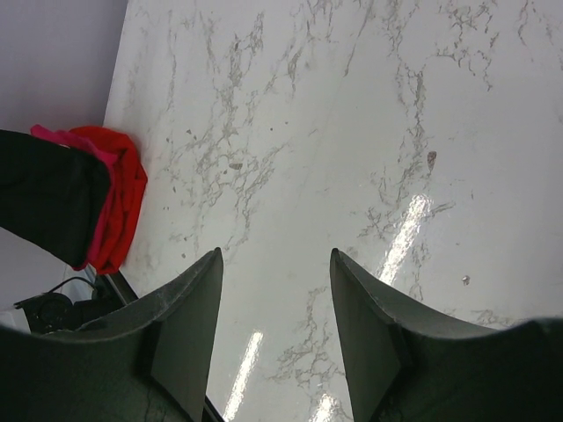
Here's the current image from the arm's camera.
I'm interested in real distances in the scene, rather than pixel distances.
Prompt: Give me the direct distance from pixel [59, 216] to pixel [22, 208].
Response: around 2.3 inches

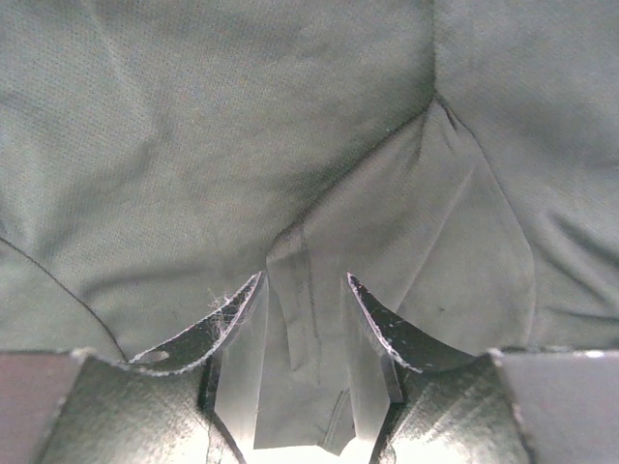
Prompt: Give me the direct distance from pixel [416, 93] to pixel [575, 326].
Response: around 6.9 inches

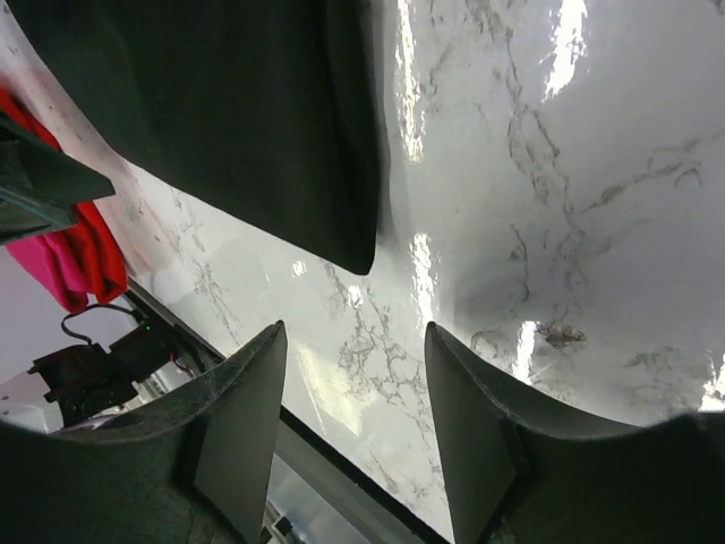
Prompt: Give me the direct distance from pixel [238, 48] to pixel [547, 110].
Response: around 3.4 inches

